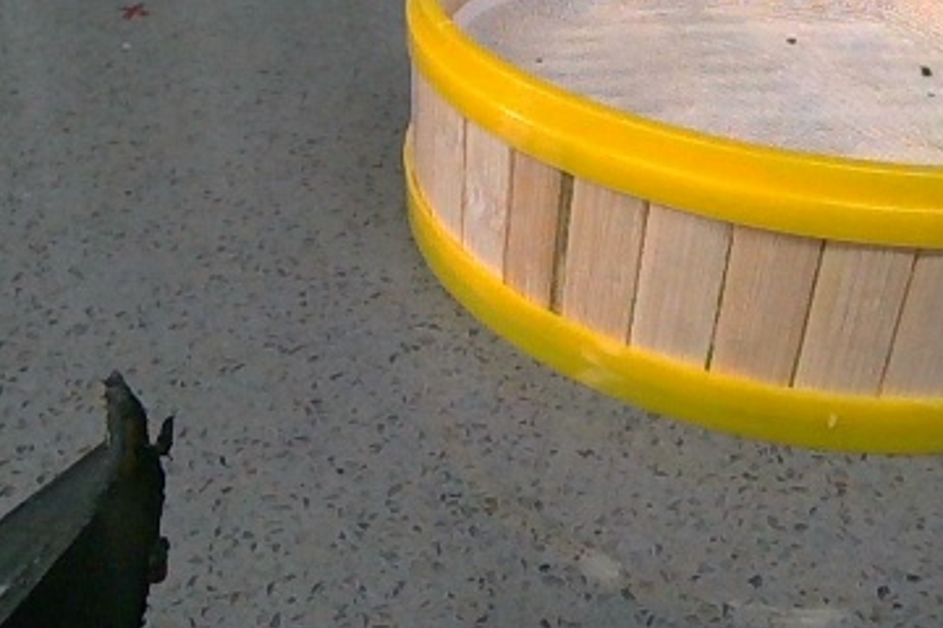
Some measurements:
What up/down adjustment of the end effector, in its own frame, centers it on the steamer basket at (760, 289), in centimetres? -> 4.1 centimetres down
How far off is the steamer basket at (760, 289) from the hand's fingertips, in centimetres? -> 11.3 centimetres
